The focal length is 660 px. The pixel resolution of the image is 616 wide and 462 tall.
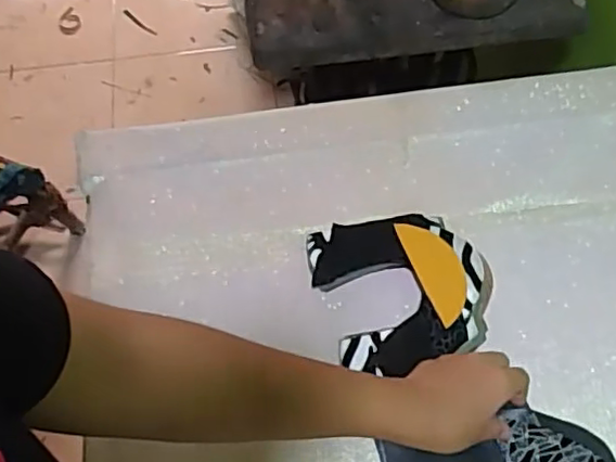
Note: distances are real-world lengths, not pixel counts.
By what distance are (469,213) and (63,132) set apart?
125.0 centimetres

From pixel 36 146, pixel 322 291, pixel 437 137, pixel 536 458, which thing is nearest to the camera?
pixel 536 458

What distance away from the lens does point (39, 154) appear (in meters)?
1.605

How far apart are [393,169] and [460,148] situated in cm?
7.3

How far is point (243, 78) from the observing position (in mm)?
1706

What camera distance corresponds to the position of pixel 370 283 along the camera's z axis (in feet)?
2.015

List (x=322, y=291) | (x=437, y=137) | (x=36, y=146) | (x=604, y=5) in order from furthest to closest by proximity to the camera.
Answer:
(x=36, y=146) > (x=604, y=5) > (x=437, y=137) > (x=322, y=291)

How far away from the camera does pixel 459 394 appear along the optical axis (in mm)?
469

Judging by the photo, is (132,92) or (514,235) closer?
(514,235)

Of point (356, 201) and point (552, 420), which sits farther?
point (356, 201)

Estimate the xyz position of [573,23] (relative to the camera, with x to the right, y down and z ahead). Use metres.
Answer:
(0.303, -0.237, 0.762)

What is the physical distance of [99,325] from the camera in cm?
36.0

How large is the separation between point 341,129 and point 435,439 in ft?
1.097

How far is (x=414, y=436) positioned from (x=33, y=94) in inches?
58.53

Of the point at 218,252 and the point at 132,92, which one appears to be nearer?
the point at 218,252

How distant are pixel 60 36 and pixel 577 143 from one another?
4.853 feet

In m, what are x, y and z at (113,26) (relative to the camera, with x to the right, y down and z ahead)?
(-0.518, -0.544, 1.760)

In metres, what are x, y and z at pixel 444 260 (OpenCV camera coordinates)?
(0.121, 0.026, 0.591)

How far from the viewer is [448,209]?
648 millimetres

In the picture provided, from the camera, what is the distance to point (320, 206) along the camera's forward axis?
649mm

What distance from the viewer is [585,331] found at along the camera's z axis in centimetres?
59.9

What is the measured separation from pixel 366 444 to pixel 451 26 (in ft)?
1.572

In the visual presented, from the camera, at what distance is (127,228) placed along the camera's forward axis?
2.128ft
